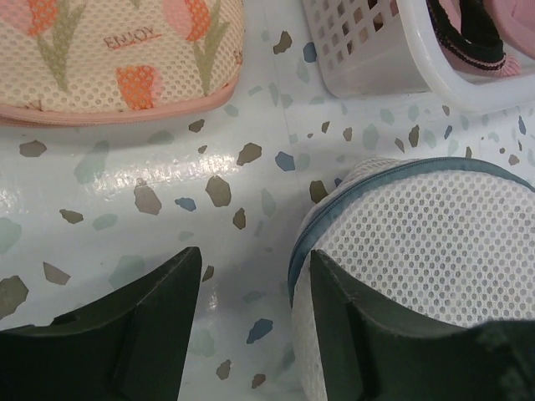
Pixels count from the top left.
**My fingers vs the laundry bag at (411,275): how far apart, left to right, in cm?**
7 cm right

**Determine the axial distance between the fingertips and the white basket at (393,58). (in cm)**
7 cm

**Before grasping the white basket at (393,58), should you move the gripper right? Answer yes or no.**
yes

